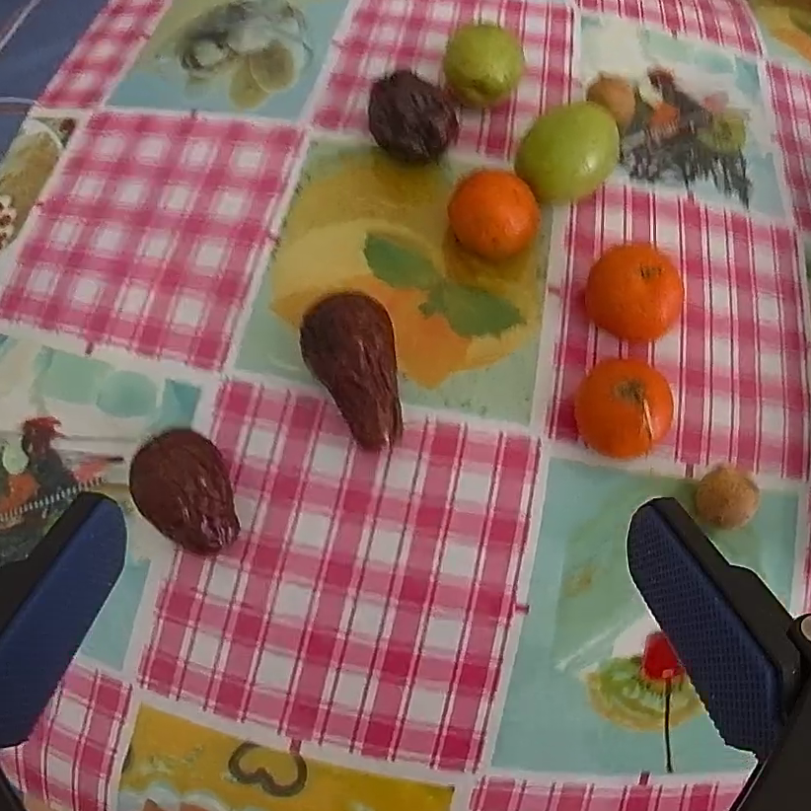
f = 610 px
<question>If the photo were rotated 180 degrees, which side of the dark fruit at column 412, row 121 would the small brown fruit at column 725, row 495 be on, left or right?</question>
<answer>left</answer>
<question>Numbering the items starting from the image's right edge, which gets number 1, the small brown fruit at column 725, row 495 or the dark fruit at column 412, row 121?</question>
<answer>the small brown fruit</answer>
